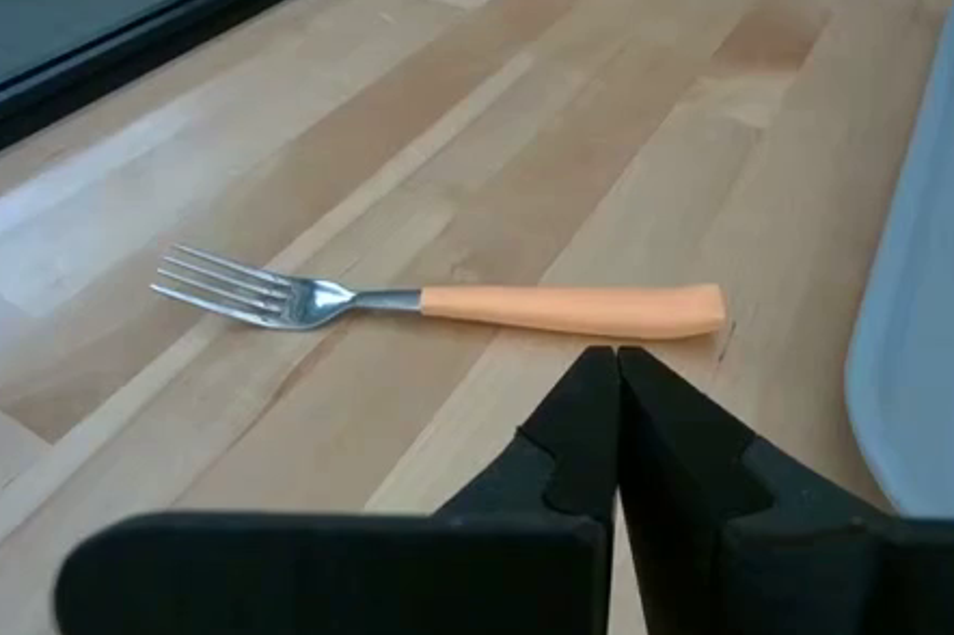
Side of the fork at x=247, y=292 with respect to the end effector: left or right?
left
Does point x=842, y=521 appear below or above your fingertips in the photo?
below
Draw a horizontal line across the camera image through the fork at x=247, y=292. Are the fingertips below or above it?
below
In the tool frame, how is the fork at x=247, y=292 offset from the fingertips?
left: 117 mm, down: 40 mm, forward: 135 mm
